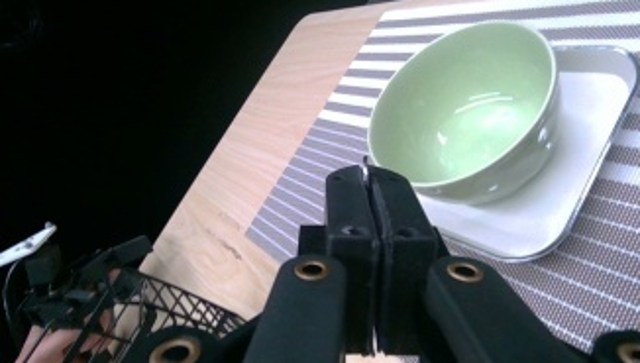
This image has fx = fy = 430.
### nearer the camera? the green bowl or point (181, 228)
the green bowl

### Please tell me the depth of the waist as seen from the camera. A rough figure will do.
I don't see the waist anywhere in the frame.

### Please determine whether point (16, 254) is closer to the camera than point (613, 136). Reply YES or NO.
NO

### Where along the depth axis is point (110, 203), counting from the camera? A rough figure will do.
approximately 45 in

